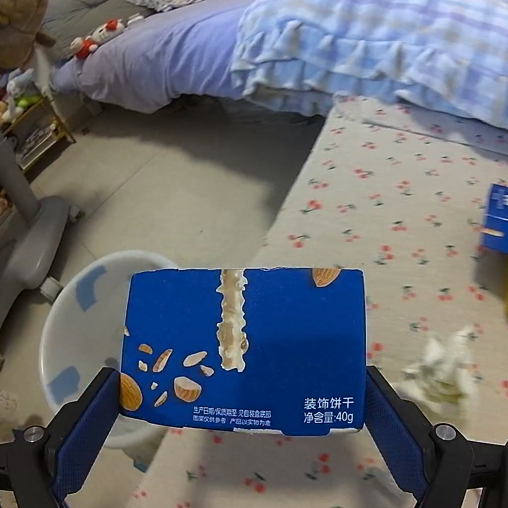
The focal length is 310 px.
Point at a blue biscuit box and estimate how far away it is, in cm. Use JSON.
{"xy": [250, 350], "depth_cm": 10.2}
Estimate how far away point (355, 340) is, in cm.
9.8
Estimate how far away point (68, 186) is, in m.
1.041
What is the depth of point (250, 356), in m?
0.101
